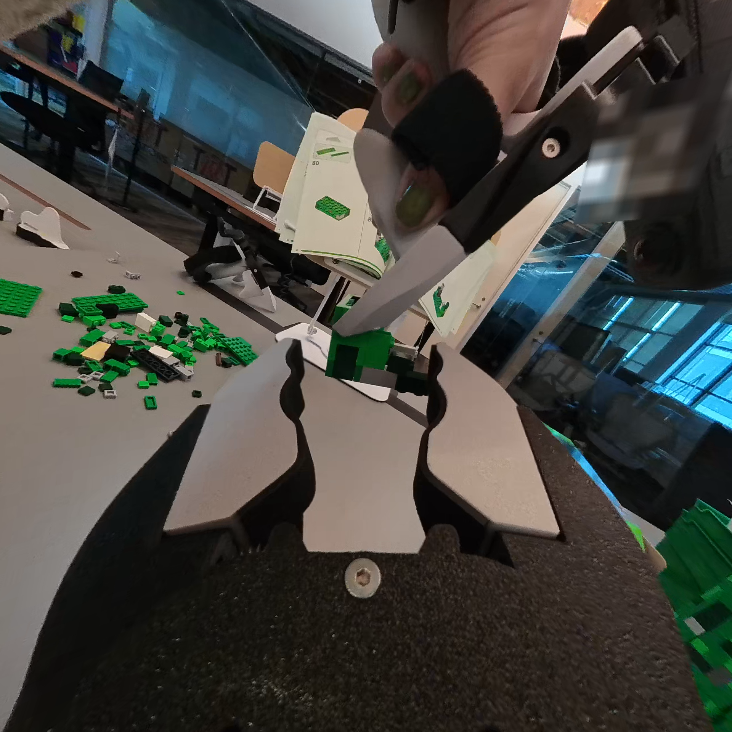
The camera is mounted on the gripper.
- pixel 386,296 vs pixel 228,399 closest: Pixel 228,399.
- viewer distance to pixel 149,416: 27.1 cm.
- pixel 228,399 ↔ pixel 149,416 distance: 23.7 cm.
